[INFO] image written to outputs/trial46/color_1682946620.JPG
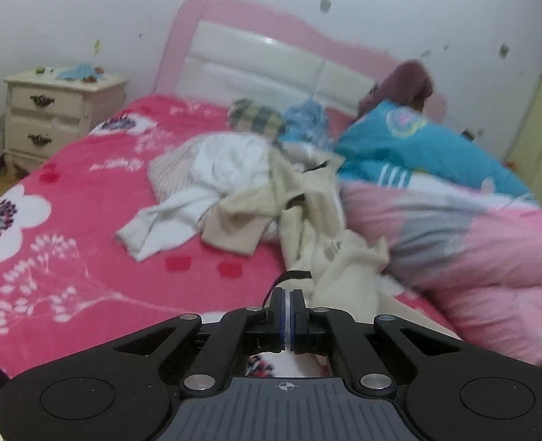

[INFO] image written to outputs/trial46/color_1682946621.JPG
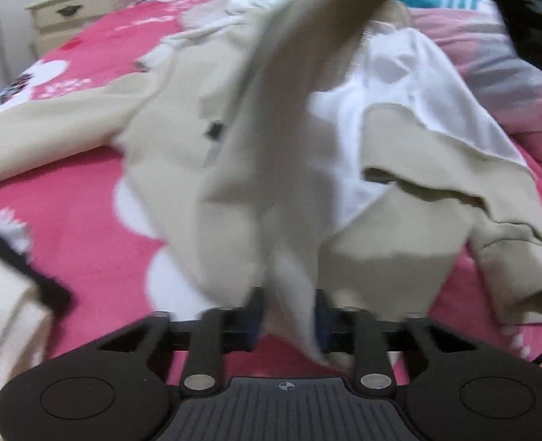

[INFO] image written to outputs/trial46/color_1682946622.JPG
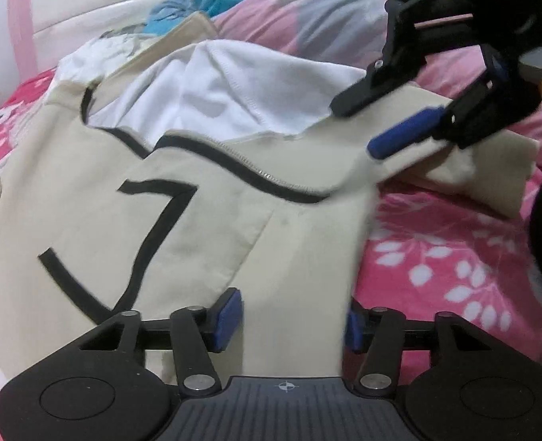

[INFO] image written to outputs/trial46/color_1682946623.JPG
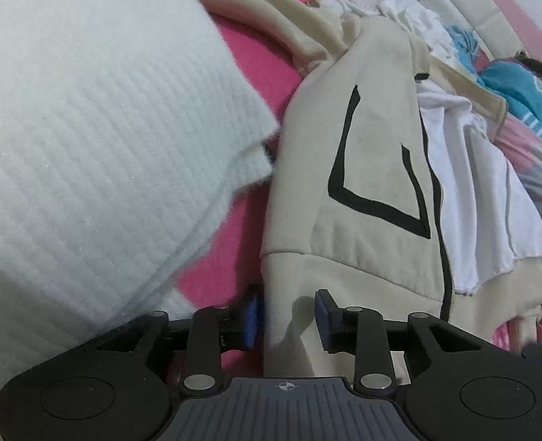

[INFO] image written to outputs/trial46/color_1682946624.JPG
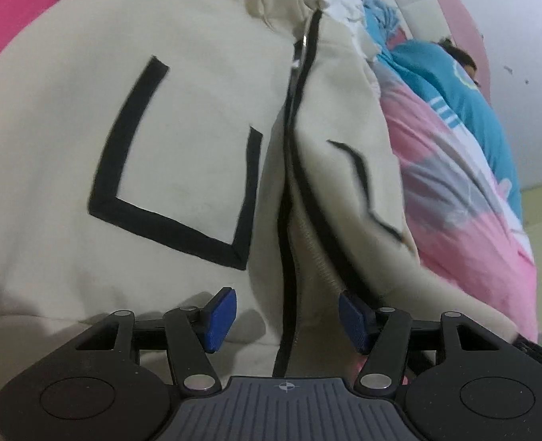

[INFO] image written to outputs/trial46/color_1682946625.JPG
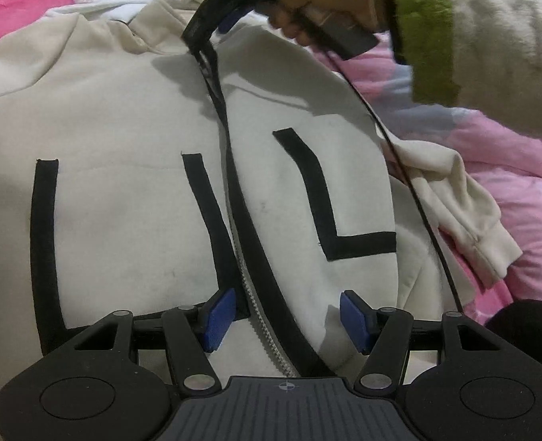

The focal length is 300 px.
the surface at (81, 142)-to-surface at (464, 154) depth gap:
21.8 cm
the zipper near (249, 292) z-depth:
15.4 cm
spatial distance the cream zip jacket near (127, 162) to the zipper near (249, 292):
10.9 cm
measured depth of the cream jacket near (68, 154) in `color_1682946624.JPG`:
10.7 cm
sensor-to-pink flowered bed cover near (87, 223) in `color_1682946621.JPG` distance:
20.7 cm
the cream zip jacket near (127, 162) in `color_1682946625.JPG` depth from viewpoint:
16.9 cm
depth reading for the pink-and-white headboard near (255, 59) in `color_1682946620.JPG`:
118.2 cm
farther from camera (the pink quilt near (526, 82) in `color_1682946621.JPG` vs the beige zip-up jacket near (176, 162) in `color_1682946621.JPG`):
The pink quilt
